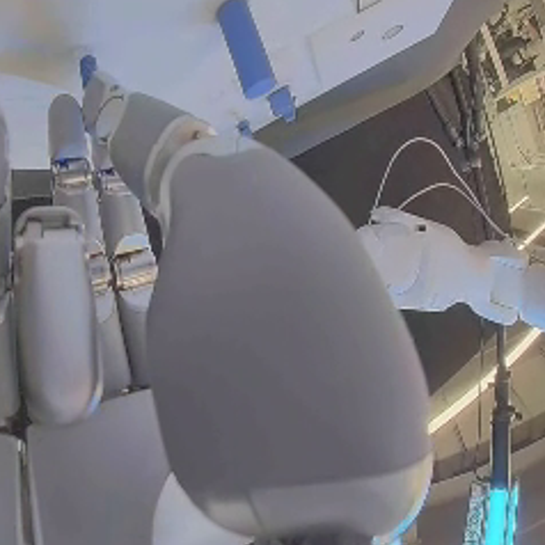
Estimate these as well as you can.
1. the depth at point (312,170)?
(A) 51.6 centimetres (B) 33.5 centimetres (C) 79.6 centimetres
C
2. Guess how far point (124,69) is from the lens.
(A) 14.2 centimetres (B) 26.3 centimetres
A
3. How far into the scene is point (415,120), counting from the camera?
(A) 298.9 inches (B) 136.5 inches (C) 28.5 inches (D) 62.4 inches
C
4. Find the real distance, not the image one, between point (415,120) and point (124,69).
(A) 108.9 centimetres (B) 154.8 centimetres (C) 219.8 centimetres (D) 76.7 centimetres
D
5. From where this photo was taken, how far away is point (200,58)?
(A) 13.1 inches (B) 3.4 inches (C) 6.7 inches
C
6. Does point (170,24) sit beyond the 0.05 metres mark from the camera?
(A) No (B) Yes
B
